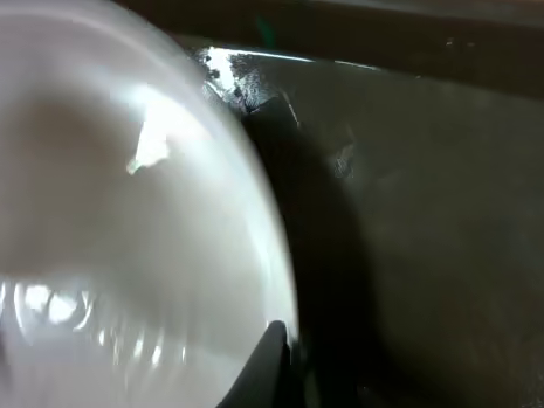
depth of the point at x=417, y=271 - 97 mm
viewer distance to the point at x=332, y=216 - 108 mm
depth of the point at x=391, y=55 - 101 mm
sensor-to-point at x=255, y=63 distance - 122 mm
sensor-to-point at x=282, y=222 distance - 117 mm
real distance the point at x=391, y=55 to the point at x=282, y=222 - 57 mm
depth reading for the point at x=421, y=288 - 96 mm
